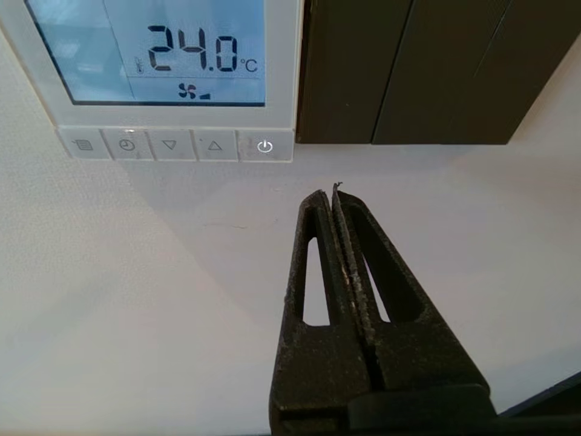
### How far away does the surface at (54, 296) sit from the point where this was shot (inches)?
9.5 in.

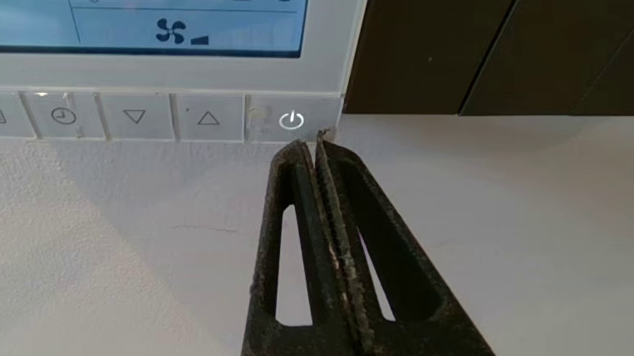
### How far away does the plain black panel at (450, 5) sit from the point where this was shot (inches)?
4.2 in.

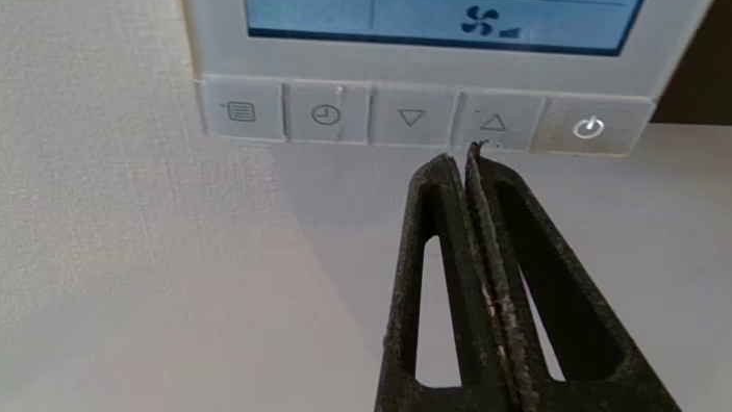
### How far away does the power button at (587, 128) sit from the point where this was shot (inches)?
4.9 in.

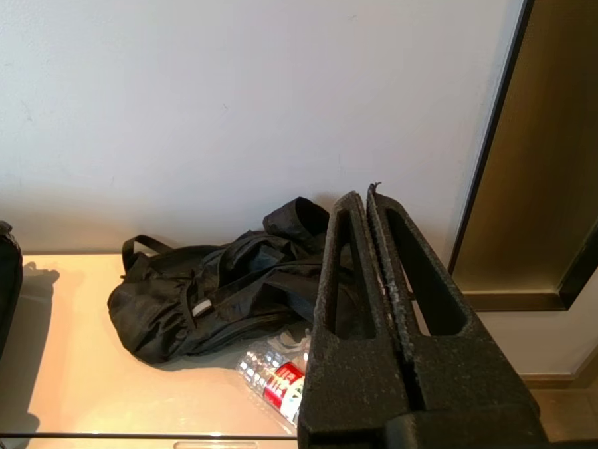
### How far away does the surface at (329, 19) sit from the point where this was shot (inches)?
20.5 in.

